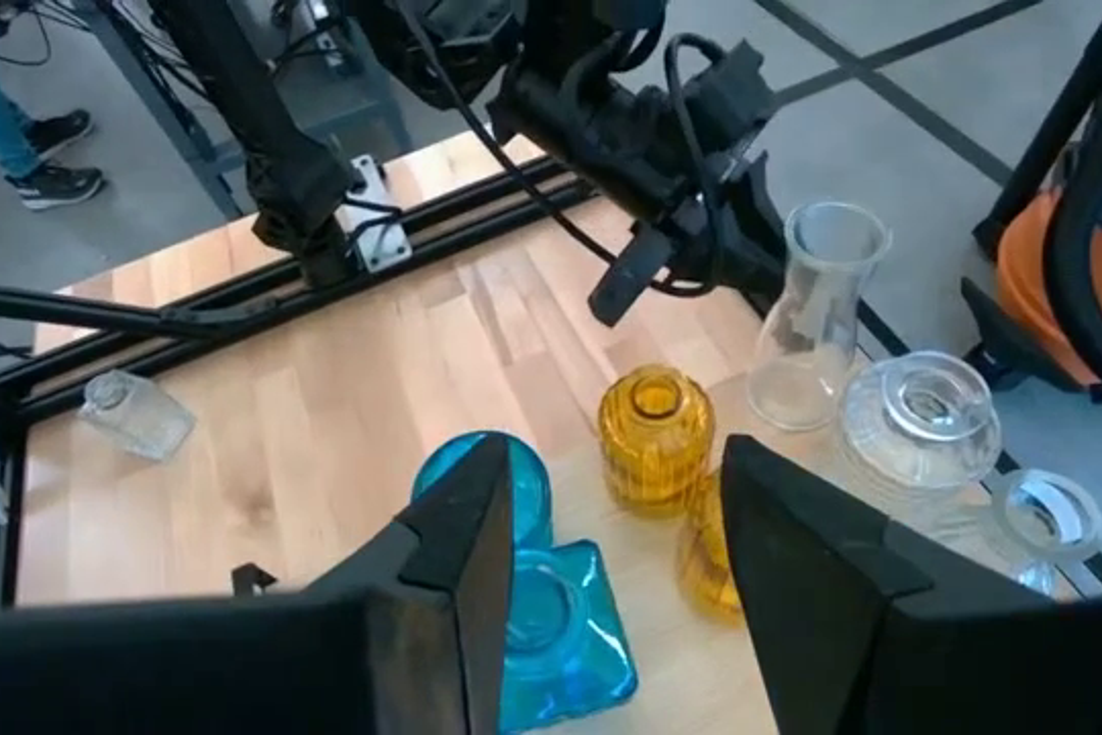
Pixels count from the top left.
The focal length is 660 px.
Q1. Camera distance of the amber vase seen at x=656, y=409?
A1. Its depth is about 33 centimetres.

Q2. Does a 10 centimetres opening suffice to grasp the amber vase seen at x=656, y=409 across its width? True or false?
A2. true

